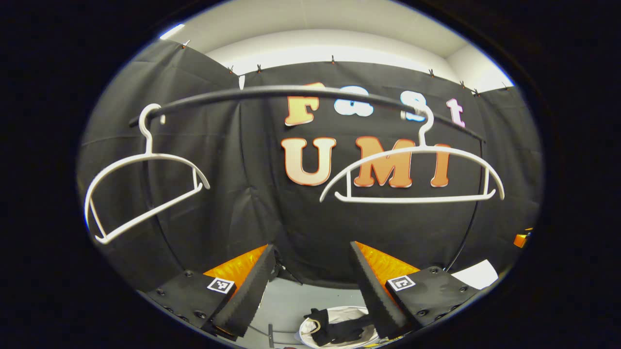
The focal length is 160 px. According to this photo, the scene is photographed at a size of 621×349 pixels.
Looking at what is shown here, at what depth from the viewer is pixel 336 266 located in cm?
99.2

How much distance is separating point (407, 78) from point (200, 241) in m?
1.73

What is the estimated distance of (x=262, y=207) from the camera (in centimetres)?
101.7

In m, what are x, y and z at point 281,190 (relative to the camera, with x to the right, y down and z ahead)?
(-0.186, 0.107, 1.007)

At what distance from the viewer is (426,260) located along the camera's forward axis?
29.92 inches

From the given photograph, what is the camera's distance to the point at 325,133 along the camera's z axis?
0.88 meters

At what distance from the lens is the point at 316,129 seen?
2.908ft

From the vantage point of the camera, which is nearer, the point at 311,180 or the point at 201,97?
the point at 201,97

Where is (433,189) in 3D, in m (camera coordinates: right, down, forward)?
(0.773, 0.094, 0.732)

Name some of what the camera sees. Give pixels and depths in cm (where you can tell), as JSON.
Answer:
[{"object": "white laundry hamper", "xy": [307, 337]}, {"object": "black rail", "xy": [291, 91], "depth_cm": 17.4}, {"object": "white sheet", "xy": [478, 274]}]

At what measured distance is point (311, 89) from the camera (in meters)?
0.18

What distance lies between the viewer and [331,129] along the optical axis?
0.86m

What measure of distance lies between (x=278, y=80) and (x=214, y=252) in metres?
1.39

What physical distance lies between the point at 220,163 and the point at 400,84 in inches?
51.48

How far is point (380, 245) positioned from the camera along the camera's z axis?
867 mm

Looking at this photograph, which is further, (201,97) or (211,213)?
(211,213)

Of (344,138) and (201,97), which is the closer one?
(201,97)

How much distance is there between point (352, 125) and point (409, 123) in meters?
0.37
